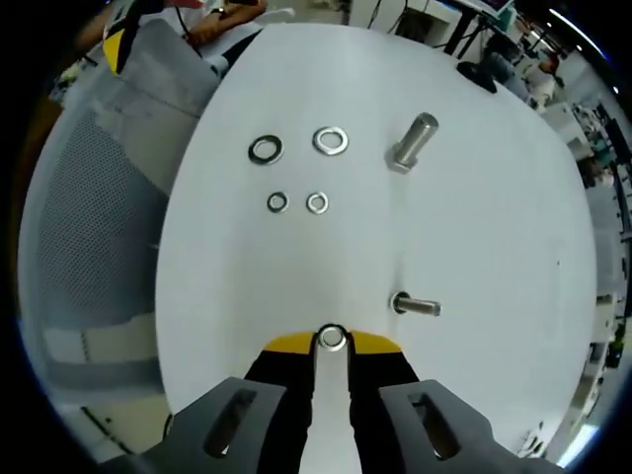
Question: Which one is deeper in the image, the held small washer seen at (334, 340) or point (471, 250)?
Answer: My answer is point (471, 250).

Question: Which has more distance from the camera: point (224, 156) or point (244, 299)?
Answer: Point (224, 156), it's more distant.

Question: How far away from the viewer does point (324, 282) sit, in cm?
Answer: It's about 17 cm away.

